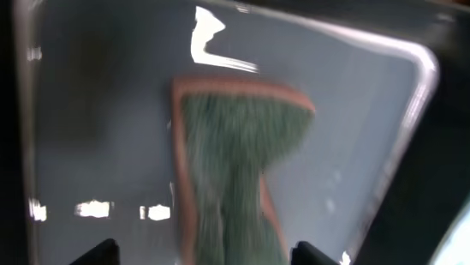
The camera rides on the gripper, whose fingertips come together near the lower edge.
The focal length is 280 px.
Do I correct left or right to get aligned with the green sponge at column 235, row 189? Use a full sentence.
Answer: Horizontally, the green sponge at column 235, row 189 is offset from the gripper to the right.
What is the remaining forward travel for the fingers to reach the green sponge at column 235, row 189? Use a full sentence.
Answer: Projected onto the approach axis, the distance from the fingertips to the green sponge at column 235, row 189 comes to 3.9 centimetres.
vertical offset of the green sponge at column 235, row 189 from the tool axis in the end effector's frame? Use a full sentence.
Answer: From the hand camera's perspective, the green sponge at column 235, row 189 is offset from the gripper centerline by 0.1 centimetres up.
